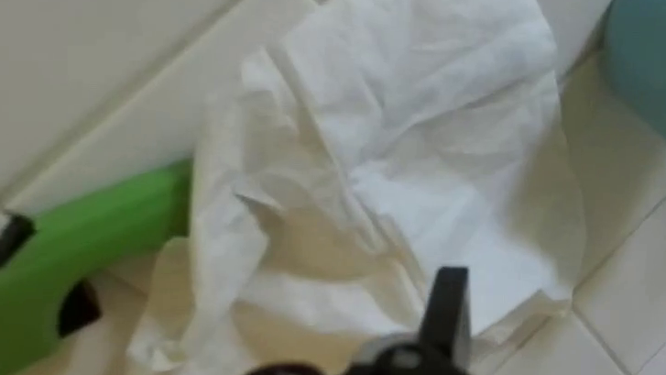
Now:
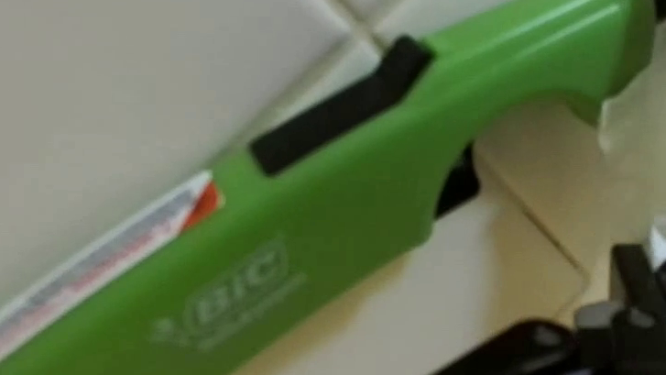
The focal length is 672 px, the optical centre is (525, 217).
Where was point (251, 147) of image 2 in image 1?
out of view
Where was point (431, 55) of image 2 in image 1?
[30, 232]
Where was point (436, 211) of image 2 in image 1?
[59, 332]
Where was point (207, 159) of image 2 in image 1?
out of view
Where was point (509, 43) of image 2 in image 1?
[95, 222]
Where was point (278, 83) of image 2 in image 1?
out of view
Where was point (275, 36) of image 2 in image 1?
out of view
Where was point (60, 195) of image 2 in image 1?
out of view
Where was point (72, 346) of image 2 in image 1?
out of view
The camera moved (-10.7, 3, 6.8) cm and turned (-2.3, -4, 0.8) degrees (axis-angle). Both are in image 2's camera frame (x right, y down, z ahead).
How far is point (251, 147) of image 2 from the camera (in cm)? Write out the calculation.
Same point in image 1: out of view, so can't triangulate
Estimated depth: about 12.7 cm
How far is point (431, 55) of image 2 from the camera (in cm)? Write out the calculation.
Same point in image 1: (30, 232)
Lens distortion: small
Without the rotation = (30, 232) rotated by (2.3, 4, -0.8) degrees = (99, 211)
Parallax in x = 99 - 431 = -332 px
Pixels from centre = 99 - 525 = -426 px
Depth = (focal length * move right - pixels from centre * move ahead) / parallax = (672 * (-10.7) - (-426) * 6.8) / (-332) = (-7190.4 - (-2896.8)) / (-332) = -4293.6 / (-332) = 12.9 cm
